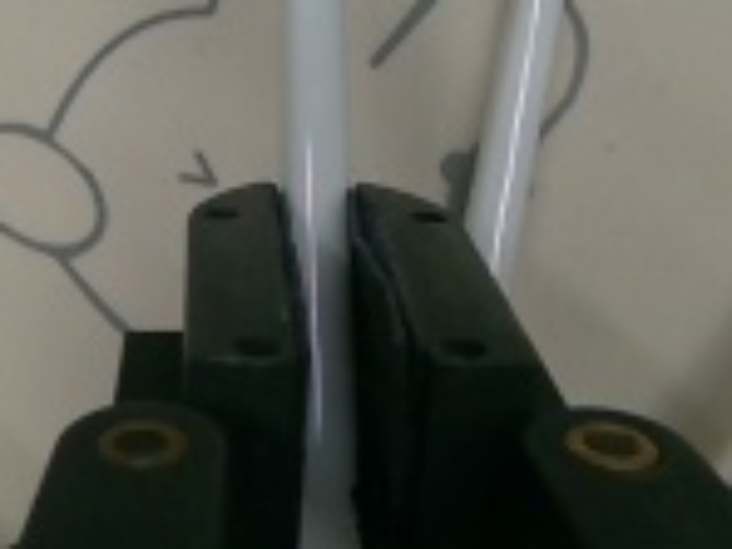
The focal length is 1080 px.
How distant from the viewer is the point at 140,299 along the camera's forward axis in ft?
0.447

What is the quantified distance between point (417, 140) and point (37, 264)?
0.052m

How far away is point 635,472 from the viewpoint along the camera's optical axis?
71mm

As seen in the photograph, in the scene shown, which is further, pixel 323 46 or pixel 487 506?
pixel 323 46

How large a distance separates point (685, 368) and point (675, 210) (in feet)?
0.066

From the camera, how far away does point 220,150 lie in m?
0.140

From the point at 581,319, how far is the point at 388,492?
0.213ft

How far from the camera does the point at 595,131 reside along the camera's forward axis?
0.143m

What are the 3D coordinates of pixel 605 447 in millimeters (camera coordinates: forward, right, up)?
(75, 16, -11)

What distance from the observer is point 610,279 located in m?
0.141

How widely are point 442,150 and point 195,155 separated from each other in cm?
3.2

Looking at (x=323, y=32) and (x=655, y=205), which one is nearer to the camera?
(x=323, y=32)

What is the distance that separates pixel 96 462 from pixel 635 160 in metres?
0.095

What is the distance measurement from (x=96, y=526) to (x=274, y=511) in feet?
0.057

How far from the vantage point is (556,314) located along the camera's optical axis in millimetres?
139

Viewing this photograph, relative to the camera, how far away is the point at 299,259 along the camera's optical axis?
0.313ft

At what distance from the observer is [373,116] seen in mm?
141

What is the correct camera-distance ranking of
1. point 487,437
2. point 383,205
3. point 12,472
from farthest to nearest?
point 12,472, point 383,205, point 487,437

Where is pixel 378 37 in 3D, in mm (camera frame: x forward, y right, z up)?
(143, 1, 31)

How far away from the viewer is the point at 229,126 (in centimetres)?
14.0

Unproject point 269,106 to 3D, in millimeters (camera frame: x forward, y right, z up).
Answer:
(141, -13, 22)

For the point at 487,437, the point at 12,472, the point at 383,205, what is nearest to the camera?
the point at 487,437
